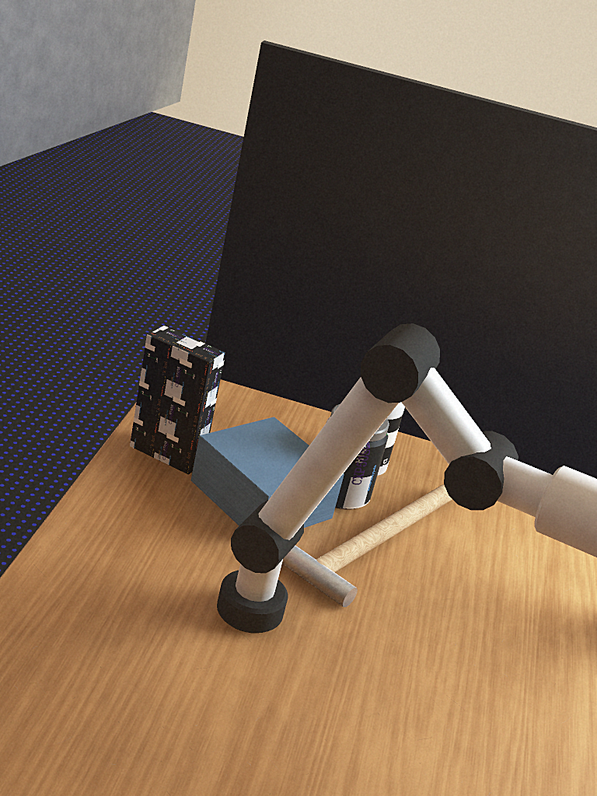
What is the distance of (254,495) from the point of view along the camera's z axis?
1.35m

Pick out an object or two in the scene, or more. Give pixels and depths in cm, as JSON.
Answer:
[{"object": "hammer", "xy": [358, 547], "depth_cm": 136.5}]

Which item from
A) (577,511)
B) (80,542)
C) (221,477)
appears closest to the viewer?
(577,511)

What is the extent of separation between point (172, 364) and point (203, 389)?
0.05 meters

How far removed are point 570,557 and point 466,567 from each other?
16.3 centimetres

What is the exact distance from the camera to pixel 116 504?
1.38 metres

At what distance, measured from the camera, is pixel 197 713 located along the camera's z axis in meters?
1.11

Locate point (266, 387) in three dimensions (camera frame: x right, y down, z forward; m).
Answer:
(-0.059, -0.019, 2.044)

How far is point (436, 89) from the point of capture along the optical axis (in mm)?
1741

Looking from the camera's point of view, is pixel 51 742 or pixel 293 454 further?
pixel 293 454

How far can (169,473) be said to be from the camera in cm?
145.8

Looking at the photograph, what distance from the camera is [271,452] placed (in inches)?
55.87

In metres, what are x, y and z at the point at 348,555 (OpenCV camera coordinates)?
(0.061, 0.191, 1.349)

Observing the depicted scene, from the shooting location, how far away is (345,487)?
1445 mm

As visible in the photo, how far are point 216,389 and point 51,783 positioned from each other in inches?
22.63

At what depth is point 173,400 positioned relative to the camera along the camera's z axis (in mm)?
1430

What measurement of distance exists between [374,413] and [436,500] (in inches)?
18.09

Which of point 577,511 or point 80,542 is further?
point 80,542
